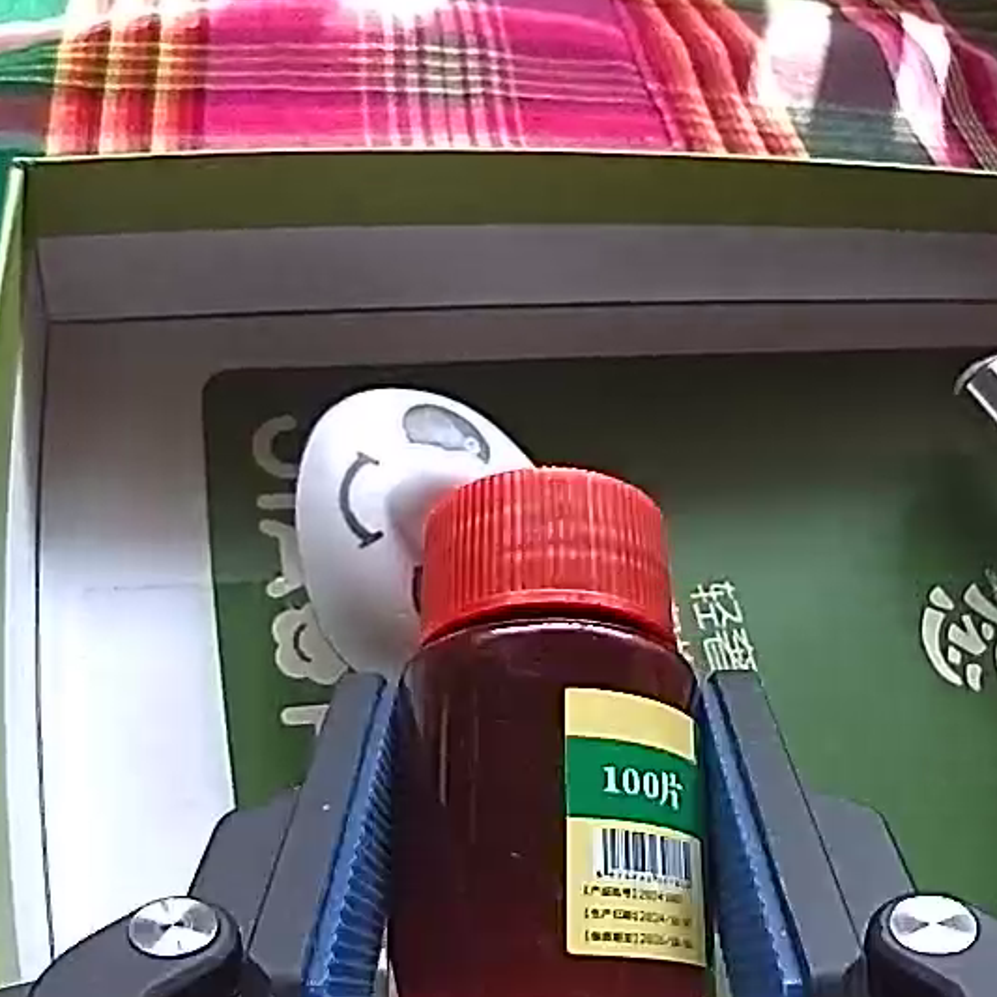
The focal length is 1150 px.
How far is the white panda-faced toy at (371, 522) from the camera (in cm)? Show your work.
Real size: about 3.4 cm
Edge pixels: (312, 618), (448, 399)
Apparent size = sqrt((448 - 312)^2 + (618 - 399)^2) = 258 px
Distance from the camera = focal length * real size / apparent size = 1150 * 3.4 / 258 = 15.2 cm
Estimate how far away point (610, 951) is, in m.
0.090
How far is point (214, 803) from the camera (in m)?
0.136
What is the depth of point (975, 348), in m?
0.217
